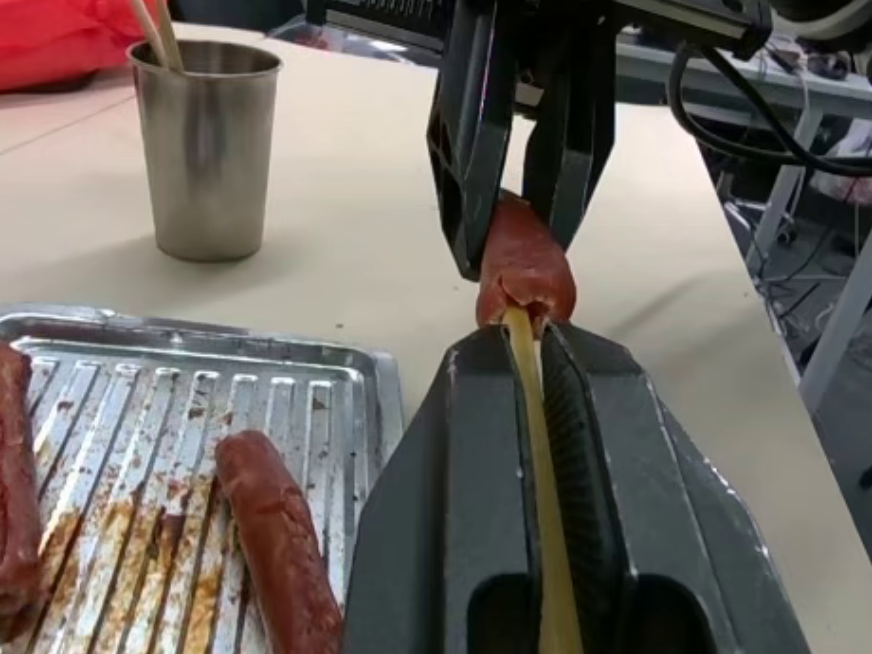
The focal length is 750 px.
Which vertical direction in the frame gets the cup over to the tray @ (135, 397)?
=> down
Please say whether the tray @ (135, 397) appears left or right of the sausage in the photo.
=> left
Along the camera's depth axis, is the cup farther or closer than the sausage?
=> farther
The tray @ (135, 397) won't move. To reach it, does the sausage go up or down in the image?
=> up
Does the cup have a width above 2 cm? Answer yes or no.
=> yes
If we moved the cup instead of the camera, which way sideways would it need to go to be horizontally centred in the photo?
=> right
